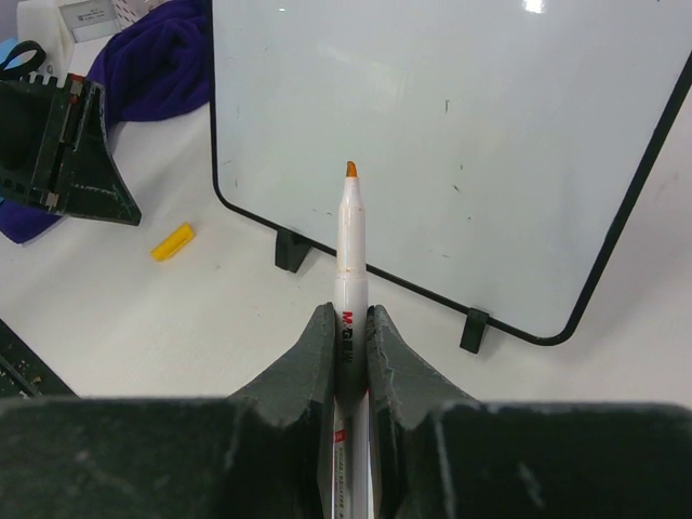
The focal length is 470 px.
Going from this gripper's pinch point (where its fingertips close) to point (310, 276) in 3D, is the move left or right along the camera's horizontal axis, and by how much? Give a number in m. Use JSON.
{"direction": "left", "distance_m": 0.030}

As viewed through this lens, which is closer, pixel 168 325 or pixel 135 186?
pixel 168 325

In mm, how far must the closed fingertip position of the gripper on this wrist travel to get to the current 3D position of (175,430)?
117

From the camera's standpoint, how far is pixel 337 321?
129 mm

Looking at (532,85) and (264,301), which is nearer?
(532,85)

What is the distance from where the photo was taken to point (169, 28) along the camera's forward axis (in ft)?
1.593

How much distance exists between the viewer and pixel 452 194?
282 mm

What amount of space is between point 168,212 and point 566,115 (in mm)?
345

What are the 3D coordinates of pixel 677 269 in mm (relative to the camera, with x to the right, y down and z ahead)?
(236, 7, 323)

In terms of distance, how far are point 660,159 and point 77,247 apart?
0.512 meters

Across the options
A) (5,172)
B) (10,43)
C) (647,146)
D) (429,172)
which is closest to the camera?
(647,146)

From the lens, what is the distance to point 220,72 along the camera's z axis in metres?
0.345

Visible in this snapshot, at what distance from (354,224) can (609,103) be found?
6.38 inches

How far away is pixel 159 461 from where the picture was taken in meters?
0.032

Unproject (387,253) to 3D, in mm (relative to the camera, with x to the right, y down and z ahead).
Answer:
(29, -4, 327)

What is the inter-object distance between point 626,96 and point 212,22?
0.270 meters

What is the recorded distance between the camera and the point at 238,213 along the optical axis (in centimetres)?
42.1

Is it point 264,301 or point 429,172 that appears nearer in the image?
point 429,172

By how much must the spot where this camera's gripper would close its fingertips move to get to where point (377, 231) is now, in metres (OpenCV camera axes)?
(0.020, -0.036, 0.174)

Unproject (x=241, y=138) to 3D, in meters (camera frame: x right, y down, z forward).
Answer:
(-0.080, -0.092, 0.360)

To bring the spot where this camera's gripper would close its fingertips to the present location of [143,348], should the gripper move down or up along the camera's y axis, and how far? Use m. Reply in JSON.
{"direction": "down", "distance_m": 0.053}

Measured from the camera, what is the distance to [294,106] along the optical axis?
320mm

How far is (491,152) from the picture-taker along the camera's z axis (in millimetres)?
259

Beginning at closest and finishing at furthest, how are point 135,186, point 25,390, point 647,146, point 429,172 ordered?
point 647,146 → point 429,172 → point 25,390 → point 135,186

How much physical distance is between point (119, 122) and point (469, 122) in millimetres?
412

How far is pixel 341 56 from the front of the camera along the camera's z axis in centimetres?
28.6

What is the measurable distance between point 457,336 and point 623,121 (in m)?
0.173
